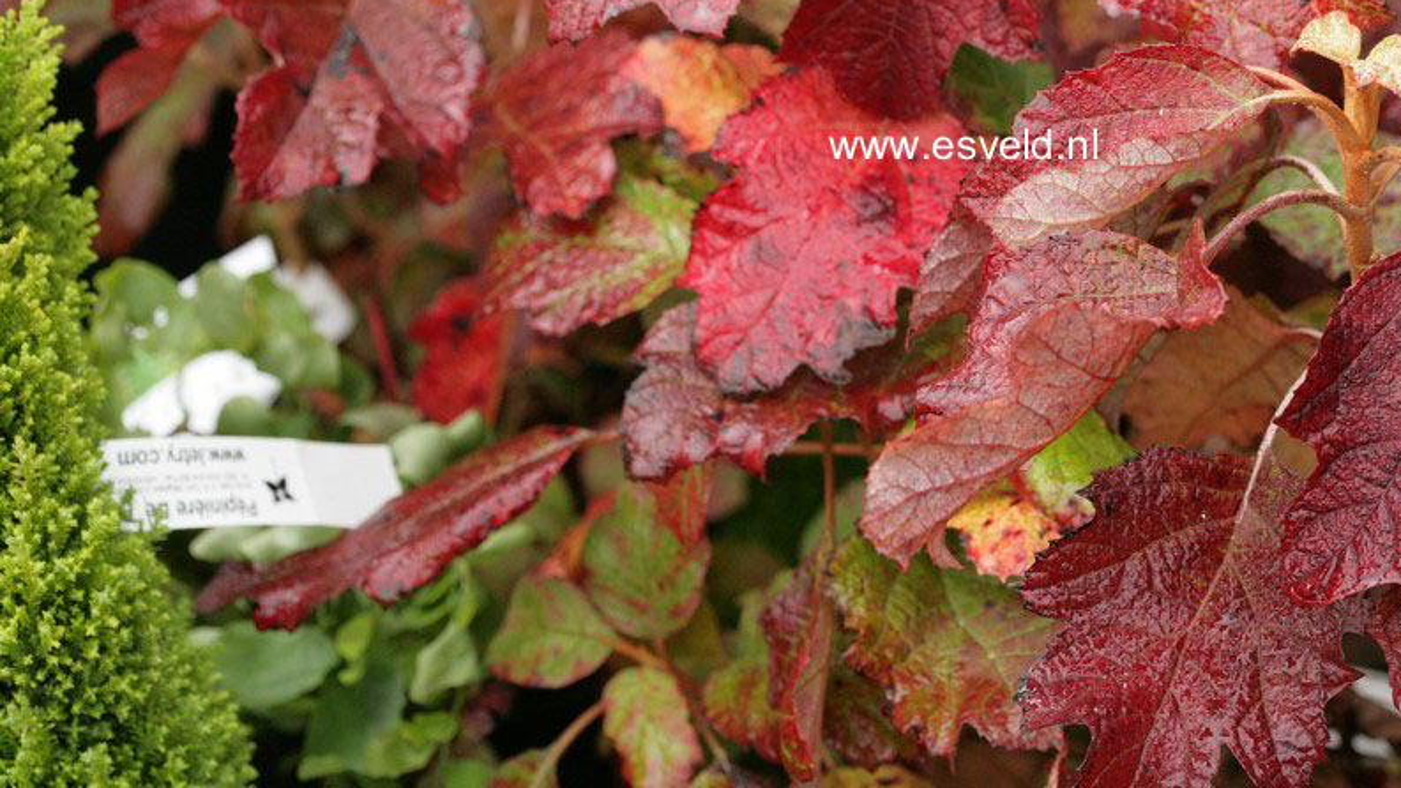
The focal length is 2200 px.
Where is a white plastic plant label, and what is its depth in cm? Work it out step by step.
Pixel: (248, 483)
Edges: (108, 477), (398, 486)
Size in the image = √((398 − 108)² + (486 − 477)²) = 290 px
True size ≈ 9.8 cm
Distance from the camera = focal length × true size ÷ size in the image = 2200 × 9.8 ÷ 290 = 74.3 cm
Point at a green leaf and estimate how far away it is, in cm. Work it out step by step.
Pixel: (940, 645)
Edges: (838, 553), (1050, 746)
Size in the image = √((1050 − 838)² + (746 − 553)²) = 287 px
True size ≈ 8.9 cm
Distance from the camera = focal length × true size ÷ size in the image = 2200 × 8.9 ÷ 287 = 68.2 cm
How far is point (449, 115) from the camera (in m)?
0.746
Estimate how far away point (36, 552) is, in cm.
63.3
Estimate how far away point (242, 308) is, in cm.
84.3
